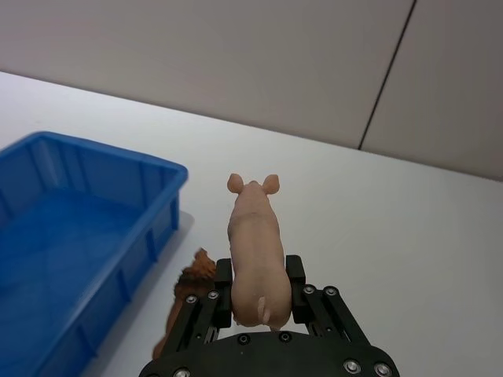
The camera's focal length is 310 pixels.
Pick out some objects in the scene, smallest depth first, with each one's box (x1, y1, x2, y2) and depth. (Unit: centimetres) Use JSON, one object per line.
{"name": "brown toy animal", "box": [227, 174, 292, 330], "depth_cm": 13.0}
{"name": "brown toy animal", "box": [152, 248, 216, 360], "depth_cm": 22.5}
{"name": "blue plastic bin", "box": [0, 133, 188, 377], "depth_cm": 32.8}

